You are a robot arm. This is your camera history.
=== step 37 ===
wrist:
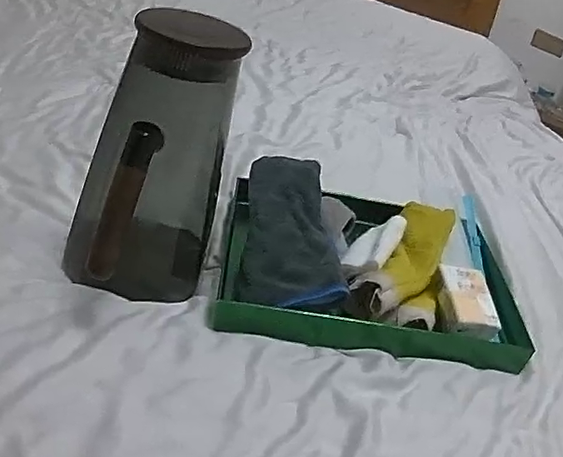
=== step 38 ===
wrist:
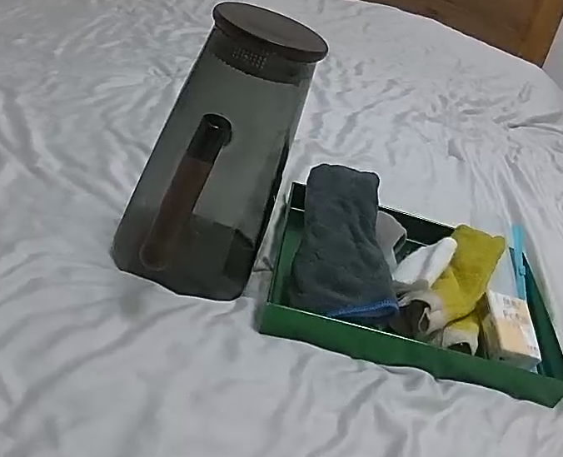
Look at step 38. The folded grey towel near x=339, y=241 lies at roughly 460 mm from the camera.
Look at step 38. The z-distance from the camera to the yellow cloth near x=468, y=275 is 519 mm.
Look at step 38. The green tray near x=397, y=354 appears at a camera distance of 427 mm.
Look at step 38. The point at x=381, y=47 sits 1329 mm from the camera.
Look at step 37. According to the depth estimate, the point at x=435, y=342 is 446 mm from the camera.
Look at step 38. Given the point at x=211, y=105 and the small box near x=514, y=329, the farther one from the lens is the small box near x=514, y=329.
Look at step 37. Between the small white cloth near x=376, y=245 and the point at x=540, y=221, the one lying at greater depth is the point at x=540, y=221.
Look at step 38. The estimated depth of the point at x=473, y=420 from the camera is 400 mm.
